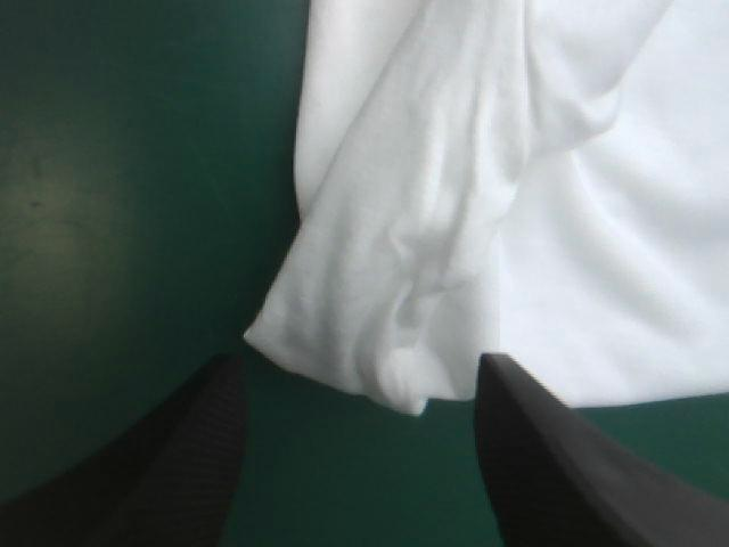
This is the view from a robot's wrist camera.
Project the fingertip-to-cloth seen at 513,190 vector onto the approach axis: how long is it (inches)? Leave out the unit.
1.4
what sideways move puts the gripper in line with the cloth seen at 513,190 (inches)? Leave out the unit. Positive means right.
1.5
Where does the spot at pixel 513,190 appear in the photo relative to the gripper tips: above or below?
above
